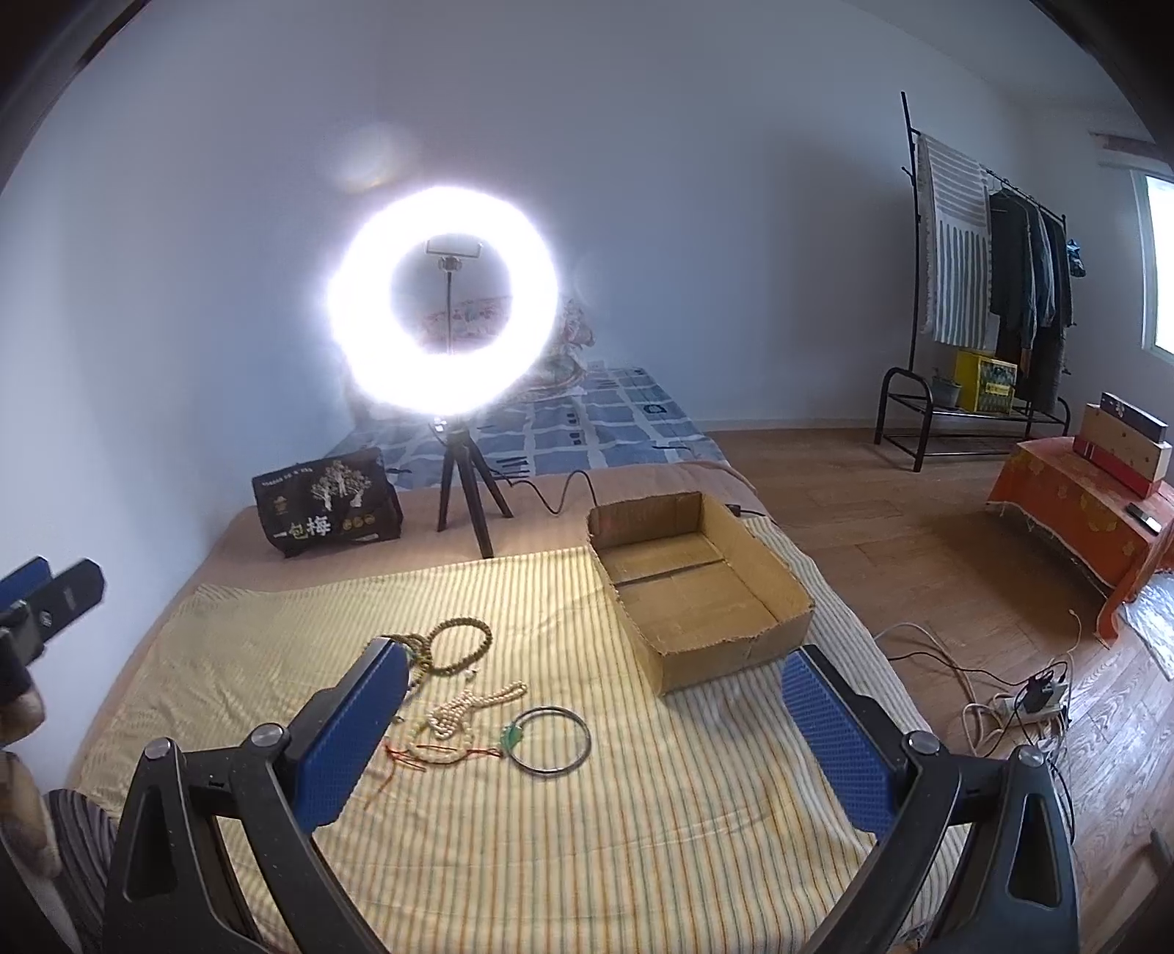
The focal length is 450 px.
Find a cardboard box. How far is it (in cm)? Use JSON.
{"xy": [711, 604], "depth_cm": 48.1}
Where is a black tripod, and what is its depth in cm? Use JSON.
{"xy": [462, 452], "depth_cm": 58.9}
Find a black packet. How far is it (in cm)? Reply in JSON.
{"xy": [340, 498], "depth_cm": 61.2}
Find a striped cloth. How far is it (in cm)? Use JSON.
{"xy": [698, 829], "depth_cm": 26.5}
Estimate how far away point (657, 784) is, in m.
0.30
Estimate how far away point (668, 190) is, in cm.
146.4
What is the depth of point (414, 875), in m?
0.23
